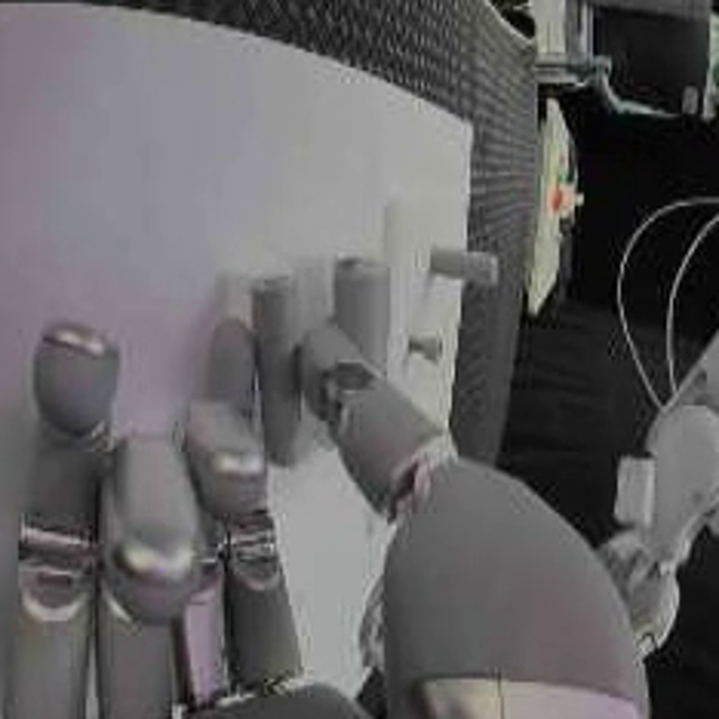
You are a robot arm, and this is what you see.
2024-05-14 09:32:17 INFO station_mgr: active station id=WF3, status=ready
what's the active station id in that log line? The active station id is WF3.
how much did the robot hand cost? Can't tell the hand's price from a photo.
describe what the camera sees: A grey robotic hand is reaching over a pale flat surface with several small grey cylinders, with dark fabric and other equipment in the background.
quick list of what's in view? robot fingers, grey cylinders, pale surface, dark mesh material, thin white cables
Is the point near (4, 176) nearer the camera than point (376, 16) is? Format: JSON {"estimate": true}
